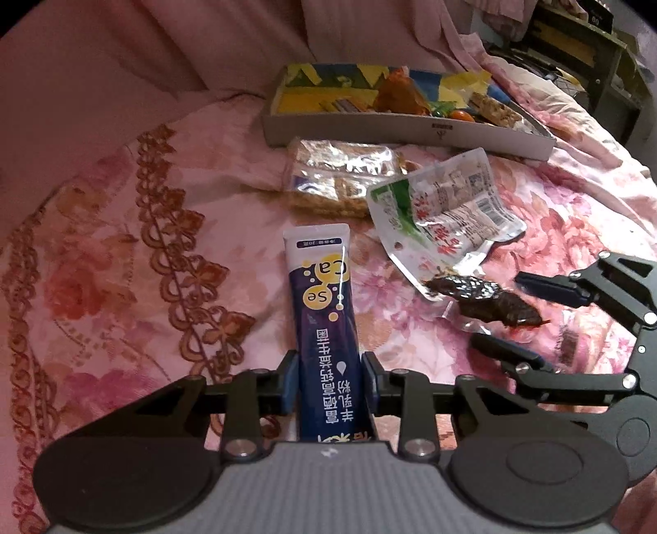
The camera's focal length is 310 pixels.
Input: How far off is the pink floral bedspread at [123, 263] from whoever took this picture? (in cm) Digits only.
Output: 19.0
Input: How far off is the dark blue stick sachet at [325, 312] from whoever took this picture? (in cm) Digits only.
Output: 16.5
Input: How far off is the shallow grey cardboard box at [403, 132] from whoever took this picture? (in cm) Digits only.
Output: 28.1
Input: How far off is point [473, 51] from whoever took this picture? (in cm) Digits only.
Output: 44.1
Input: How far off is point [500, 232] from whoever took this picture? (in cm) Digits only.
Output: 24.1
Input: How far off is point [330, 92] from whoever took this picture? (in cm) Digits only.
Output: 39.8
